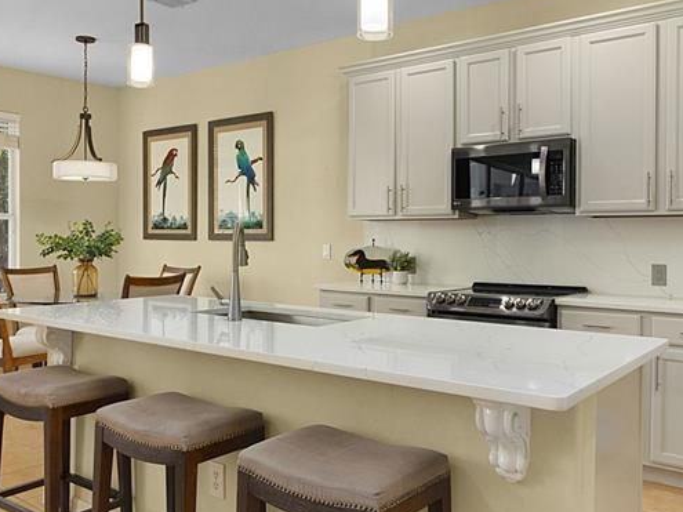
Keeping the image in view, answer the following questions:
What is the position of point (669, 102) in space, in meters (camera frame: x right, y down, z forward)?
(1.70, -0.80, 3.61)

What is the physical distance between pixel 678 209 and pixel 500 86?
1.24 m

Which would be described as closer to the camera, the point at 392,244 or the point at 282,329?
the point at 282,329

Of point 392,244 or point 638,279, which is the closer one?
point 638,279

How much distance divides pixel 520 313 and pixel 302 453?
2.16m

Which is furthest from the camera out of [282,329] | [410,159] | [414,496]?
[410,159]

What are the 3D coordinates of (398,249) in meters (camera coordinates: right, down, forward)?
(0.41, -0.05, 5.02)

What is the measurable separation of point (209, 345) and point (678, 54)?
9.54 feet

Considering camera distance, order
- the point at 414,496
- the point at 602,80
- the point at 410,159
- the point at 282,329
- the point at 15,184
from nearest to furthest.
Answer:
the point at 414,496 → the point at 282,329 → the point at 602,80 → the point at 410,159 → the point at 15,184

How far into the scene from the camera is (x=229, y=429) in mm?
2187

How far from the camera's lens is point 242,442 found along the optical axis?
2.23m

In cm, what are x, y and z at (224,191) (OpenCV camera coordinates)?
(-104, -58, 618)

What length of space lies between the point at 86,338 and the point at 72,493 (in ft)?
2.38

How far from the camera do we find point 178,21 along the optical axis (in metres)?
4.91

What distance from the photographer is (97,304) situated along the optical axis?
327 cm

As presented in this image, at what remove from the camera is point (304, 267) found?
562 centimetres

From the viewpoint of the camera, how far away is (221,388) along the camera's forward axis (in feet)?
8.32

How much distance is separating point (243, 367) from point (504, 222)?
2.55 metres

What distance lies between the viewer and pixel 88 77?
264 inches

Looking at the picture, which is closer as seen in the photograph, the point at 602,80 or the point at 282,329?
the point at 282,329

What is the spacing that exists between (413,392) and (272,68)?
4.36 meters

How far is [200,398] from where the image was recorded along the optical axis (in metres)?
2.58

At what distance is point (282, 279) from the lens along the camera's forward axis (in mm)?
5787
